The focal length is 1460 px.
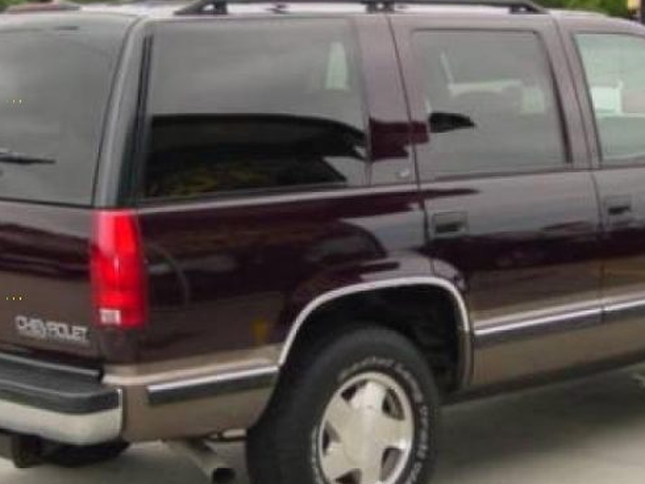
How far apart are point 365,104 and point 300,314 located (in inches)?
33.7

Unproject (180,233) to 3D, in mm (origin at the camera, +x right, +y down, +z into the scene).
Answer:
(-451, -26, 4690)

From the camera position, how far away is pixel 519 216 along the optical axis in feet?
18.6

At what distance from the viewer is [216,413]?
4.83 metres

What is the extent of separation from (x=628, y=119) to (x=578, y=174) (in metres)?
0.50

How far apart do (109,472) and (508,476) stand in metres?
1.73

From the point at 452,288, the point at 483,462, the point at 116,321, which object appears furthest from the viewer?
the point at 483,462

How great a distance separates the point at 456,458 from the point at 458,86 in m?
1.77

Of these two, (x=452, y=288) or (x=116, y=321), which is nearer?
(x=116, y=321)

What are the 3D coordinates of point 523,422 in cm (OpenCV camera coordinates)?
(98, 88, 708)

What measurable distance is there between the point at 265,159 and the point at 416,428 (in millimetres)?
1170

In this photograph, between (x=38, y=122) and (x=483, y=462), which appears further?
(x=483, y=462)

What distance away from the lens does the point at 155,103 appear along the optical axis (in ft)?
15.7

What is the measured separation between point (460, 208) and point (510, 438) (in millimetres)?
1715

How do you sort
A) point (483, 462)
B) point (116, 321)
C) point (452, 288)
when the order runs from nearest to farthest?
point (116, 321)
point (452, 288)
point (483, 462)

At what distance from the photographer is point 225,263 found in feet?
15.7

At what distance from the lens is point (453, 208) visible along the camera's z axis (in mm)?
5470

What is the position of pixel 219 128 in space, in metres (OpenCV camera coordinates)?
(-0.34, -0.38, 4.90)

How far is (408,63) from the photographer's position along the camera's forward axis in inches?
216

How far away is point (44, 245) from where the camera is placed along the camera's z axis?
474 centimetres

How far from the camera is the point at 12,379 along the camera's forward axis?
4785mm

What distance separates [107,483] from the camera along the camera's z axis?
6214mm

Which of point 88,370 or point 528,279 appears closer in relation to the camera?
point 88,370
